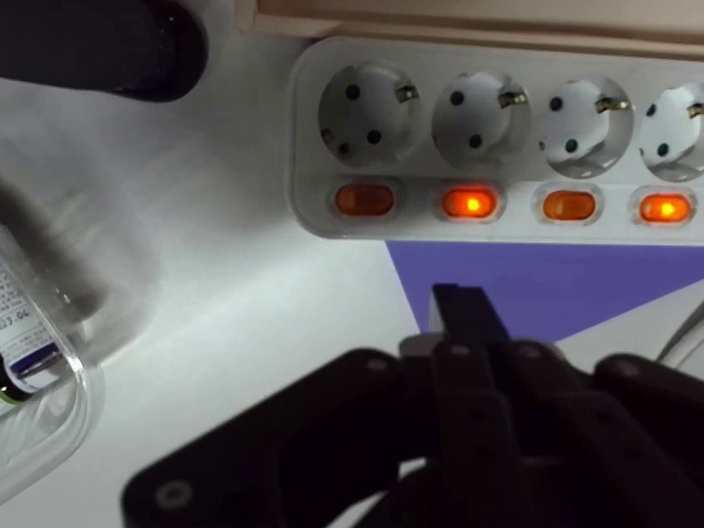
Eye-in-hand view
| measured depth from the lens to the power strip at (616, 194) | 24 cm |
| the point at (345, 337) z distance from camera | 29 cm |
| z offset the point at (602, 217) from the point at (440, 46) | 3 cm |
